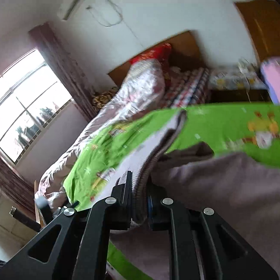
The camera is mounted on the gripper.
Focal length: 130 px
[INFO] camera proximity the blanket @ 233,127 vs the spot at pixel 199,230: The spot at pixel 199,230.
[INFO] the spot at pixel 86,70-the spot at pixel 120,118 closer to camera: The spot at pixel 120,118.
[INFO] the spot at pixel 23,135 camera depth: 156.4cm.
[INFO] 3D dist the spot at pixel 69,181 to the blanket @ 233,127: 75.2cm.
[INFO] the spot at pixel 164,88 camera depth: 114.3cm.
